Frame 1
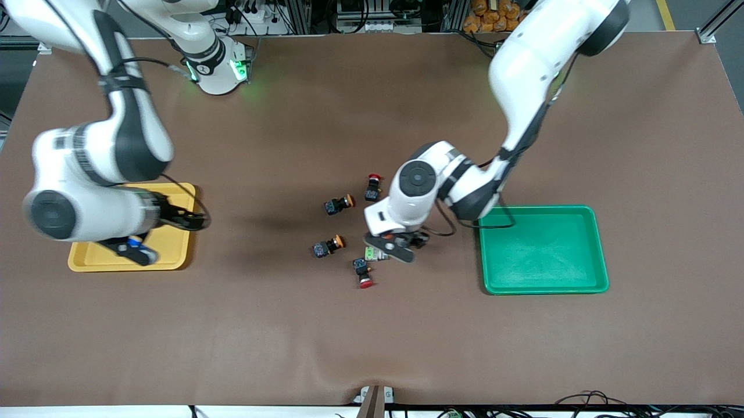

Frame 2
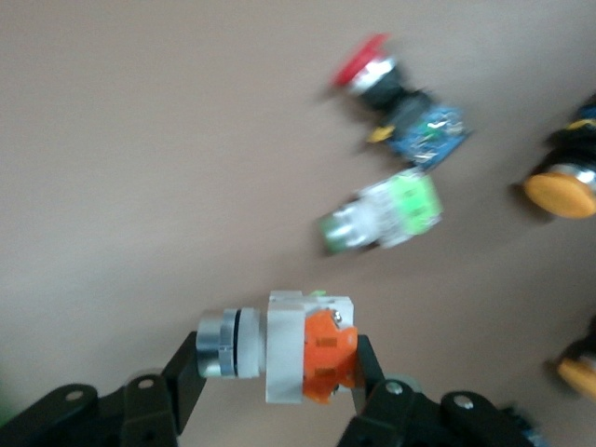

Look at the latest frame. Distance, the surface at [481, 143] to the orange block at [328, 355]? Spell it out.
eighteen centimetres

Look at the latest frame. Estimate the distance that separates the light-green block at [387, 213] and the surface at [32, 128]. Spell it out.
twenty-three centimetres

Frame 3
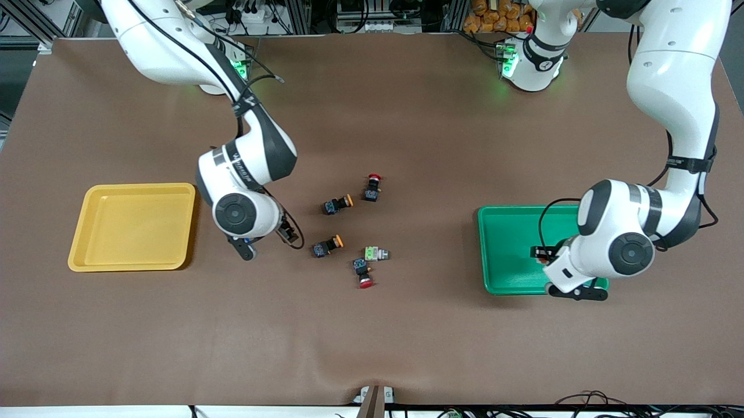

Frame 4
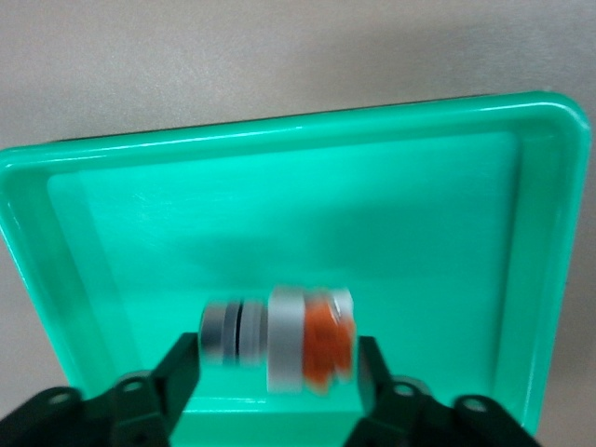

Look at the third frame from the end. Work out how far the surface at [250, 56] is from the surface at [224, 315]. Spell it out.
sixteen centimetres

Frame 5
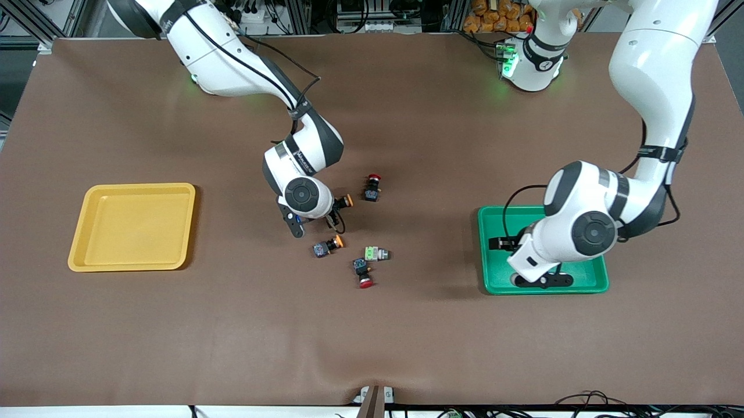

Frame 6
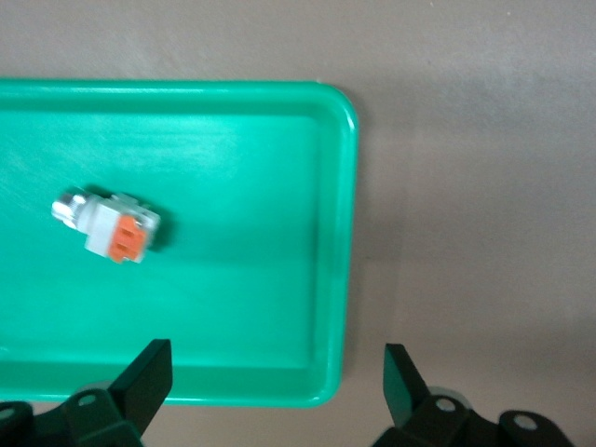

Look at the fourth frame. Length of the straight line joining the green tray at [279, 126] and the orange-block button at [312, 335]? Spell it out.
ten centimetres

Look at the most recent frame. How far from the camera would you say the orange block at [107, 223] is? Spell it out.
twenty-four centimetres

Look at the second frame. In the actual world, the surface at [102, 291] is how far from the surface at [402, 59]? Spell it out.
twenty-five centimetres

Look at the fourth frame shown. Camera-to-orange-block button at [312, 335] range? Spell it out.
fourteen centimetres

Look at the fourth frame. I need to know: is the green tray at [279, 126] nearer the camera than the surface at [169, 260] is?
yes

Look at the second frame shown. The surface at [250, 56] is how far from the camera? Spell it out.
twenty-two centimetres

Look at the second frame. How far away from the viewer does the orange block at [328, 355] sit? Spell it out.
thirteen centimetres

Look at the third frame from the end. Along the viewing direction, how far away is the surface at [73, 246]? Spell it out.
twenty-five centimetres

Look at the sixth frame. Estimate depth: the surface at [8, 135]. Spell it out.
twenty-five centimetres

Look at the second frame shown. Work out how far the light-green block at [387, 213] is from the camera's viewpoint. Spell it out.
twenty-one centimetres

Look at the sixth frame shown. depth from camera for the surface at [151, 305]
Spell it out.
twenty-nine centimetres

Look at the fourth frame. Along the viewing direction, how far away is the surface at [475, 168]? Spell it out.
twenty-one centimetres

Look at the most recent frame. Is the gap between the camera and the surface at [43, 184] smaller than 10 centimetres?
no

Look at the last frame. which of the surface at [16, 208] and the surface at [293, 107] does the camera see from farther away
the surface at [16, 208]

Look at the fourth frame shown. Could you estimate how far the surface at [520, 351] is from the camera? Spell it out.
twenty-four centimetres

